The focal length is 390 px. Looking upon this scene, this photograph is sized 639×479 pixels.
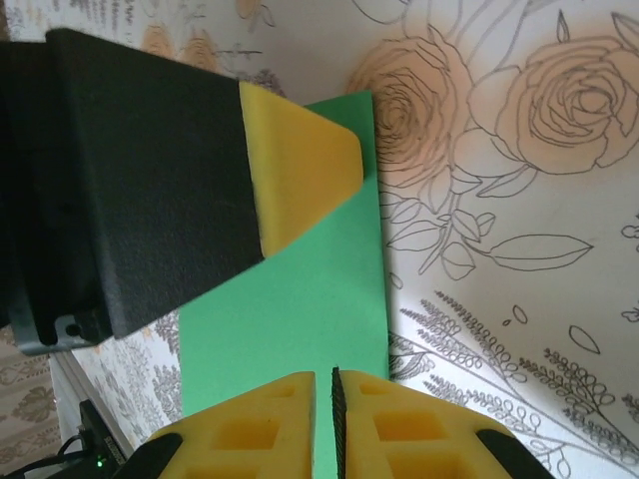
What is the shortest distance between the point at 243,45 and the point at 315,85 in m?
0.042

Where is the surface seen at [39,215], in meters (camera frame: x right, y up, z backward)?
(-0.058, 0.005, -0.078)

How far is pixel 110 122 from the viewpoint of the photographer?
0.223ft

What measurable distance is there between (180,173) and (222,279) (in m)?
0.022

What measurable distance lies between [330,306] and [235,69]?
9.8 cm

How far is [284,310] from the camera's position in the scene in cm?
14.9

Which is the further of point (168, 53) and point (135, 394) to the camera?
point (135, 394)

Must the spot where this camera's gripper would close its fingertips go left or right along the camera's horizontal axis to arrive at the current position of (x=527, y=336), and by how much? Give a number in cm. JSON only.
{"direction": "right", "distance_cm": 4.7}

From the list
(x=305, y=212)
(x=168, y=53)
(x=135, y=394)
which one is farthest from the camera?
(x=135, y=394)

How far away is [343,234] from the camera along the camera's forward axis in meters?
0.122

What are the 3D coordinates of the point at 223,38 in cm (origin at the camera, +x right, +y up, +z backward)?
(-3.9, 7.9, -15.2)

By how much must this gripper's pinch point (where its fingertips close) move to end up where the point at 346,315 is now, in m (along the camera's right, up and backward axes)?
(0.007, 0.011, -0.035)

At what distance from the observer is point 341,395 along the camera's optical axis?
0.252ft

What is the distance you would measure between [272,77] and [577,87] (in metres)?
0.095

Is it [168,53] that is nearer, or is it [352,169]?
[352,169]

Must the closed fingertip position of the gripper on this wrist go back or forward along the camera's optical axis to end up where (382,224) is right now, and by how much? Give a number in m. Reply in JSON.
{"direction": "forward", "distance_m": 0.021}

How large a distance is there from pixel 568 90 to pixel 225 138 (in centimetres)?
6.9

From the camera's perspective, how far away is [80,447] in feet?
1.549

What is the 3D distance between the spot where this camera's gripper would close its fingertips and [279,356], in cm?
6.7

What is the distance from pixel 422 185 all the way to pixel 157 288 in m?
0.069

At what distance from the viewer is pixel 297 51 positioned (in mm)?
126

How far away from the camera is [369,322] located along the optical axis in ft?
0.400

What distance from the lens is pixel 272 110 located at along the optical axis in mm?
78

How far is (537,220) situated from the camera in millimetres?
85

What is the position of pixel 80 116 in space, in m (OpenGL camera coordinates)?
(-0.042, 0.021, -0.066)

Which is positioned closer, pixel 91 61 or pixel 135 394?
pixel 91 61

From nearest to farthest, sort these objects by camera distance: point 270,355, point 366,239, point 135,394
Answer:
1. point 366,239
2. point 270,355
3. point 135,394
